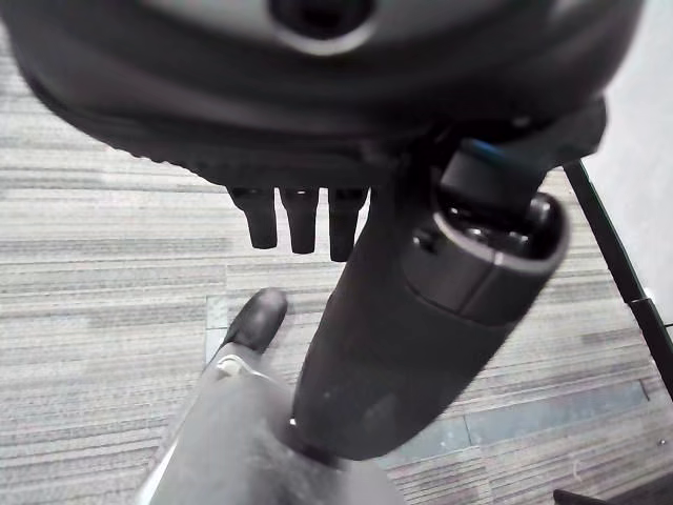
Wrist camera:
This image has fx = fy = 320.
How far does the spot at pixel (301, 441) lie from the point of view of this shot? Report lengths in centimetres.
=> 21.4cm
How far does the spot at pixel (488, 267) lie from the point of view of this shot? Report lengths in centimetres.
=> 6.5cm
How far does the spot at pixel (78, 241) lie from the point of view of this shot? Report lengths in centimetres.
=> 56.0cm
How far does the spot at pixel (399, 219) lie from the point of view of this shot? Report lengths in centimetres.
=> 7.4cm
